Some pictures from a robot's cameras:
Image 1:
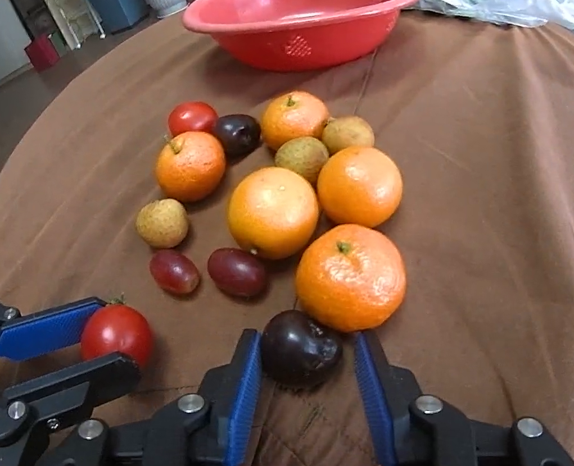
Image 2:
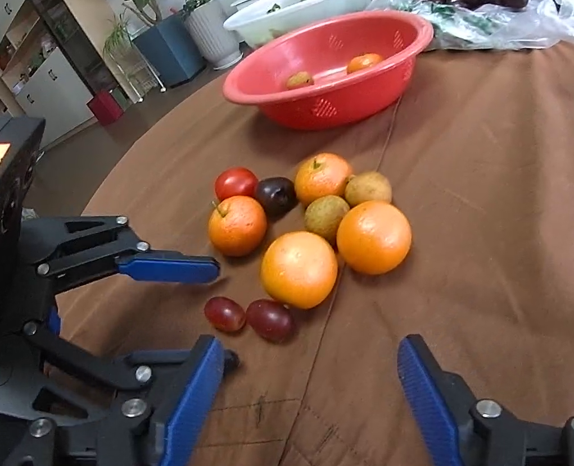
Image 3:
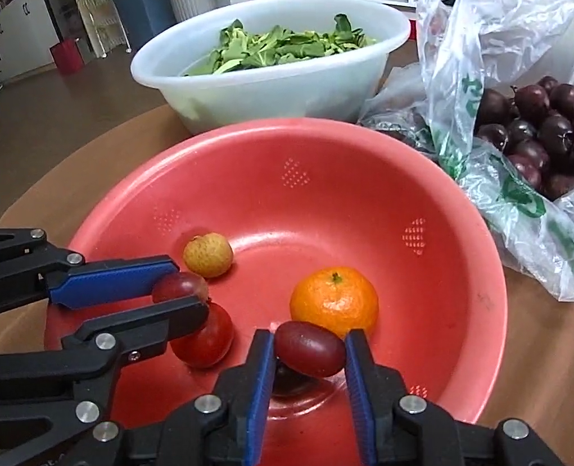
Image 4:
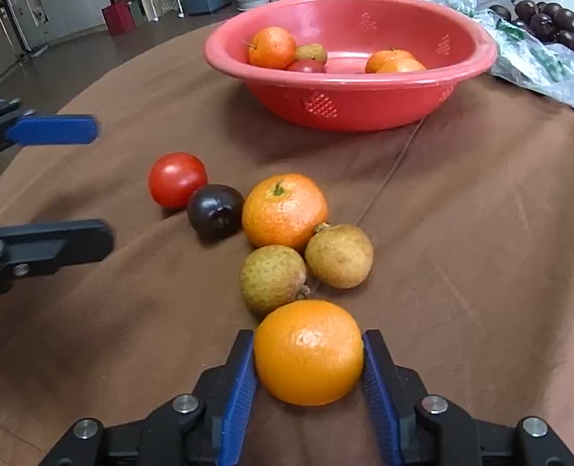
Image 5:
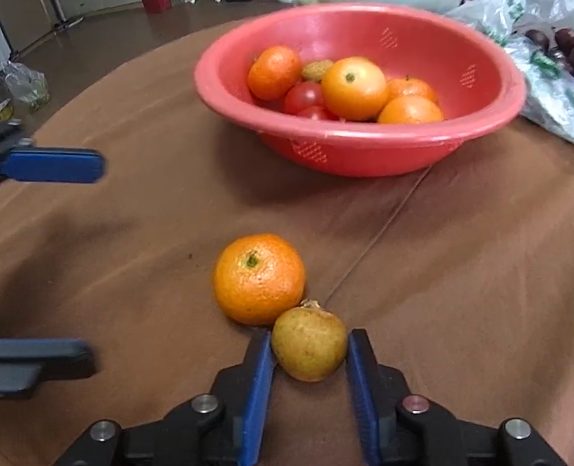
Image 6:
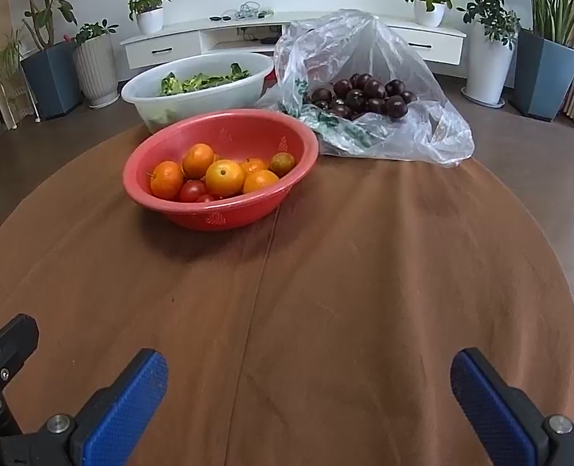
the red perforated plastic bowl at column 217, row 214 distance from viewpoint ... 0.284 m.
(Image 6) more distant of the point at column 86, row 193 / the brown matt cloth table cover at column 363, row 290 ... The point at column 86, row 193.
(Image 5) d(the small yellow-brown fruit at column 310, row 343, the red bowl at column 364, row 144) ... 0.078 m.
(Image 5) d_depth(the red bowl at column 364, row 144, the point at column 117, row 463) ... 0.077 m.
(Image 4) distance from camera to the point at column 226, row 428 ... 0.067 m.
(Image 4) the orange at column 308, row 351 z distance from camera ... 0.100 m.
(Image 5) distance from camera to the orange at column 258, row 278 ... 0.132 m.
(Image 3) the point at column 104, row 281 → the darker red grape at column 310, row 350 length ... 0.086 m.
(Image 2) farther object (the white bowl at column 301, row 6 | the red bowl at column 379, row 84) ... The white bowl.
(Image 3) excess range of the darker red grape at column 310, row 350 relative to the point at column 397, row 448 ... 0.044 m.
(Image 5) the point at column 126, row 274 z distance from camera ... 0.174 m.
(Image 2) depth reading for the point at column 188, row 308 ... 0.196 m.
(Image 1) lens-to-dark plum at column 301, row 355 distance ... 0.102 m.
